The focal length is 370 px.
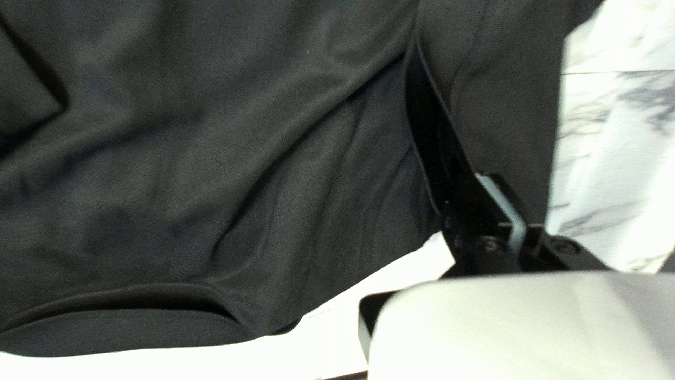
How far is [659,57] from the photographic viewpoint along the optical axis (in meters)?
0.247

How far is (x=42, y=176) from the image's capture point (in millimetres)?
181

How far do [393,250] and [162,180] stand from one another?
147 mm

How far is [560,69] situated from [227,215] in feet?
0.706

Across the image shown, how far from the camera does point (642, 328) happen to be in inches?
2.58

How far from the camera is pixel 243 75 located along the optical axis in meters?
0.187

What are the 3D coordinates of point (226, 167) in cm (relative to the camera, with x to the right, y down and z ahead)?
(-5.4, -1.2, 19.5)

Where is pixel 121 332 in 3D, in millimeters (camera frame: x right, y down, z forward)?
(-128, 87, 229)

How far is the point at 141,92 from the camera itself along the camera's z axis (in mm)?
177

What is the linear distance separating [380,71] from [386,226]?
0.096 m

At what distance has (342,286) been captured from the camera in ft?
0.801

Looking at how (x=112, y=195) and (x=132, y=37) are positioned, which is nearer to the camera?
(x=132, y=37)

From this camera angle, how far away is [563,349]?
0.063m

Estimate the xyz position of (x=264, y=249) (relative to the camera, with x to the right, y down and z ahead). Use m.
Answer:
(-0.040, 0.036, 0.230)

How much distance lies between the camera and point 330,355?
0.335m

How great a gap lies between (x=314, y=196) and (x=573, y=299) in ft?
0.502

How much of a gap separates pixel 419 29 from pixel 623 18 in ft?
0.474

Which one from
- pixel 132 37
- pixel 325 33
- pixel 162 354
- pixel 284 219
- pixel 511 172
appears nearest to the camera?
pixel 132 37

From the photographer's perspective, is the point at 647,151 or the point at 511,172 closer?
the point at 511,172

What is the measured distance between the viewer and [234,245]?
9.02 inches

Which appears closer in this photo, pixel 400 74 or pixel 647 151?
pixel 400 74

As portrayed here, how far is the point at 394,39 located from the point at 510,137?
0.320 ft

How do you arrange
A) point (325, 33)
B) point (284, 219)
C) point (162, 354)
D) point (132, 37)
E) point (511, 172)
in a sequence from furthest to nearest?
point (162, 354)
point (511, 172)
point (284, 219)
point (325, 33)
point (132, 37)
